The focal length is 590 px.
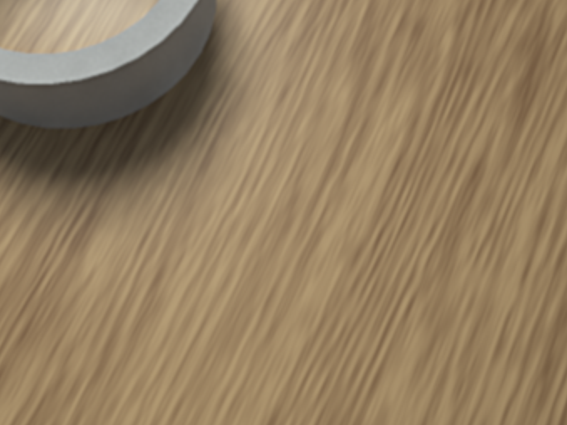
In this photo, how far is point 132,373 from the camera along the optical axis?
0.155 meters

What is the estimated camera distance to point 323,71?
7.69 inches

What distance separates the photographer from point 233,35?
0.646 ft

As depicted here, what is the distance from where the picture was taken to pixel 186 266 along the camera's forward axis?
16.8 centimetres

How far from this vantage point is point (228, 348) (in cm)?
16.1

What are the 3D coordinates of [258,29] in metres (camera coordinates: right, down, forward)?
(-0.009, -0.057, 0.199)

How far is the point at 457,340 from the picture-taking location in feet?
0.553

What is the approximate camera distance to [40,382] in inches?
5.96

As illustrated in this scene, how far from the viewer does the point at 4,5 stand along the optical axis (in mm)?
193

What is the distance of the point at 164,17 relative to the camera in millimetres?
168
